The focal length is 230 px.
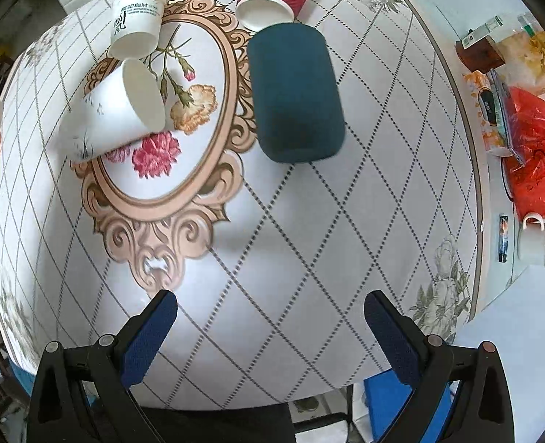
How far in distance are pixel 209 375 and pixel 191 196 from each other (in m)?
0.218

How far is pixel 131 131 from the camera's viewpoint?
163 millimetres

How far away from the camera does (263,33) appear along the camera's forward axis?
154 mm

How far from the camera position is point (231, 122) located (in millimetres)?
226

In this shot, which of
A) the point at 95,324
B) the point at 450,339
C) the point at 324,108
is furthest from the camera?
the point at 450,339

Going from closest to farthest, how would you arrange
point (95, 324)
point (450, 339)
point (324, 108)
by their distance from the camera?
point (324, 108) → point (95, 324) → point (450, 339)

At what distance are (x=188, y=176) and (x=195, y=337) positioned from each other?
0.181m

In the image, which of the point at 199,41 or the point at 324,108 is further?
the point at 199,41

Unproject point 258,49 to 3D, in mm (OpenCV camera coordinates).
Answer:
(-12, -157, 162)

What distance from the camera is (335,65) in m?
0.238

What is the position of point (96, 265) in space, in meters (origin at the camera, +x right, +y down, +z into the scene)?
(-0.216, 0.052, 0.211)

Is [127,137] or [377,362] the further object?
[377,362]

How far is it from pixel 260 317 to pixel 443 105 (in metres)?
0.429

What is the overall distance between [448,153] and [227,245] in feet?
1.147

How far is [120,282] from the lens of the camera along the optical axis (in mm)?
215

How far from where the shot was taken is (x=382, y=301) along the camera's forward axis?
9.2 cm

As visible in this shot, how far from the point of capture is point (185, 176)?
222 millimetres

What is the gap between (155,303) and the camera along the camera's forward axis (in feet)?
0.293

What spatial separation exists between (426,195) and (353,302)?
175 millimetres

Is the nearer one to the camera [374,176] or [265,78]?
[265,78]

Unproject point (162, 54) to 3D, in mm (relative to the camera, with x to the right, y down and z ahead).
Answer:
(-144, -221, 210)

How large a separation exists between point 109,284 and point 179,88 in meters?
0.248

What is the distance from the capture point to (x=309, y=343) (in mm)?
240
